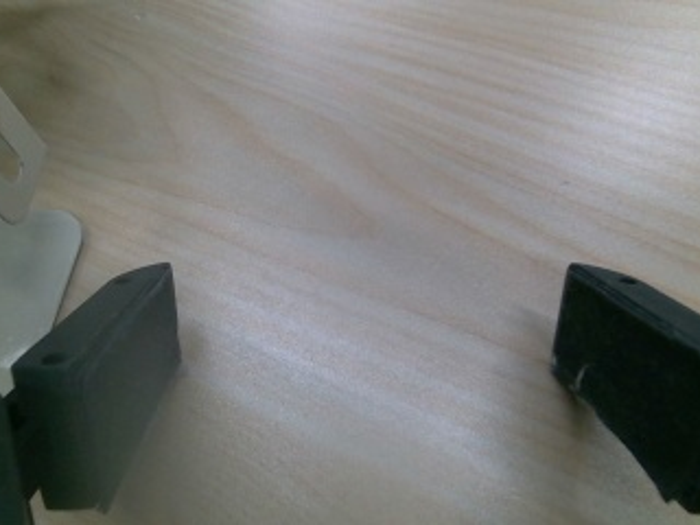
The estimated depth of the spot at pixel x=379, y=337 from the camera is 10.4 cm.
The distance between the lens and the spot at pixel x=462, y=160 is 12.8 cm.
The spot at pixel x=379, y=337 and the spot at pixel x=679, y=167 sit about 9.5 cm from each other.
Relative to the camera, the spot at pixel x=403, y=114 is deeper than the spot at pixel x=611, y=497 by 4.5 cm.
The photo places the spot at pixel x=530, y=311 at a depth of 10.8 cm.
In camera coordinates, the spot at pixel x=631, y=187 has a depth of 12.7 cm.
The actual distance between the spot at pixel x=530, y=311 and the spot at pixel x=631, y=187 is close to 4.8 cm.
